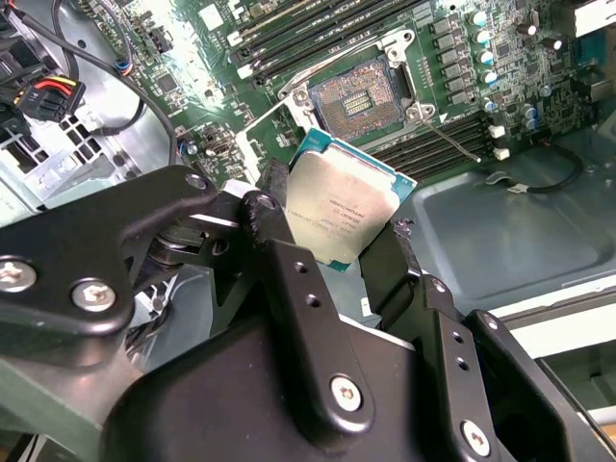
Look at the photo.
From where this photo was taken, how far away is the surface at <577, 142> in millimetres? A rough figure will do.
Approx. 280 mm.
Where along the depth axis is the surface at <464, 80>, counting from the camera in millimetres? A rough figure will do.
Approx. 272 mm.
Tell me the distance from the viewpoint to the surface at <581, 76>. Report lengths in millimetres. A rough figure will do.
Approx. 261 mm.
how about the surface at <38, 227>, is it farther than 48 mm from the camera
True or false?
True.
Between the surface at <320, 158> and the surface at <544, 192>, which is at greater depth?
The surface at <544, 192>.
